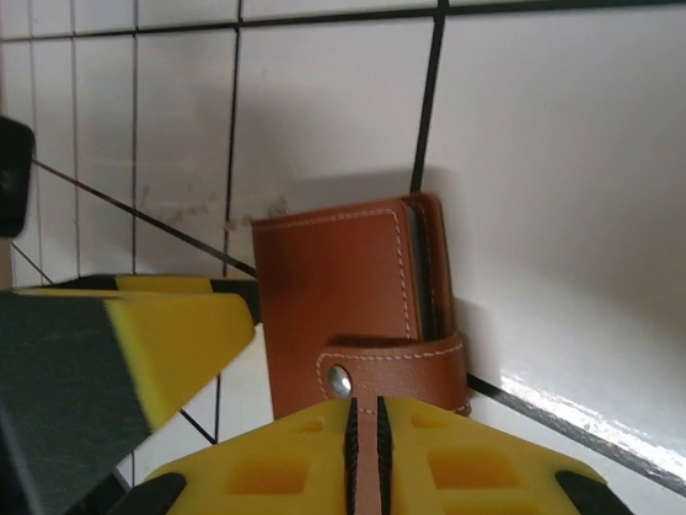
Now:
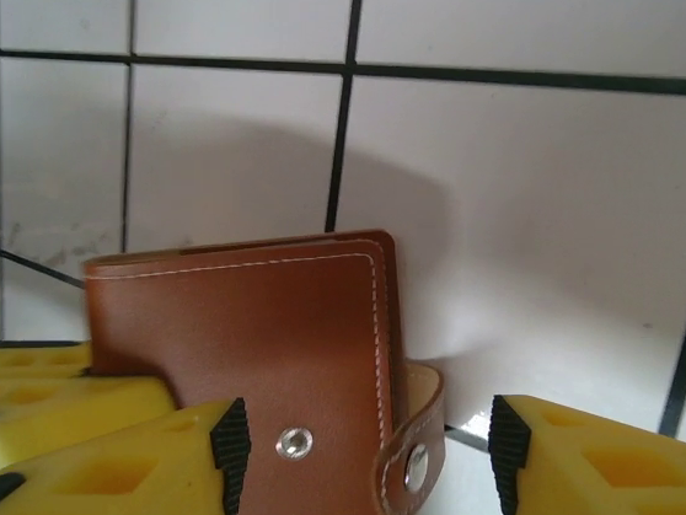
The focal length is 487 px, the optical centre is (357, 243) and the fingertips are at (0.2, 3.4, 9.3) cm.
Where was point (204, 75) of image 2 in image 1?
[301, 33]
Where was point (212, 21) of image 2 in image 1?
out of view
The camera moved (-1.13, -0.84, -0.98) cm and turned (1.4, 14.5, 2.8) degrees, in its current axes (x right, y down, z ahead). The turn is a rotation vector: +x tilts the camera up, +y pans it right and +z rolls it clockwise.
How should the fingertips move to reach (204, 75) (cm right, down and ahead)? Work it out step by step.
In image 1: (301, 33)
Lens distortion: small
Corrected for the turn = (301, 33) rotated by (-1.4, -14.5, -2.8) degrees = (160, 40)
Parallax in x = 160 - 204 = -44 px
Pixels from centre = 160 - 357 = -197 px
Depth = (focal length * move right - pixels from centre * move ahead) / parallax = (487 * (-1.13) - (-197) * (-0.98)) / (-44) = (-550.31 - 193.06) / (-44) = -743.37 / (-44) = 16.9 cm
Right of the camera = (x - centre x) * depth / focal length = (204 - 357) * 16.9 / 487 = -5.3 cm
Down from the camera = (y - centre y) * depth / focal length = (75 - 243) * 16.9 / 487 = -5.8 cm
From the fingertips = (right, down, depth) - fingertips = (-5.3, -5.8, 16.9) - (0.2, 3.4, 9.3) = (-5.5, -9.2, 7.6) cm
Between the fingers? no
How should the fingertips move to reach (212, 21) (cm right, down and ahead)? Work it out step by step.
In image 1: out of view, so can't triangulate
Depth ~ 16.7 cm
Right of the camera = (x - centre x) * depth / focal length = (212 - 357) * 16.7 / 487 = -5.0 cm
Down from the camera = (y - centre y) * depth / focal length = (21 - 243) * 16.7 / 487 = -7.6 cm
From the fingertips = (right, down, depth) - fingertips = (-5.0, -7.6, 16.7) - (0.2, 3.4, 9.3) = (-5.2, -11.0, 7.4) cm
Between the fingers? no
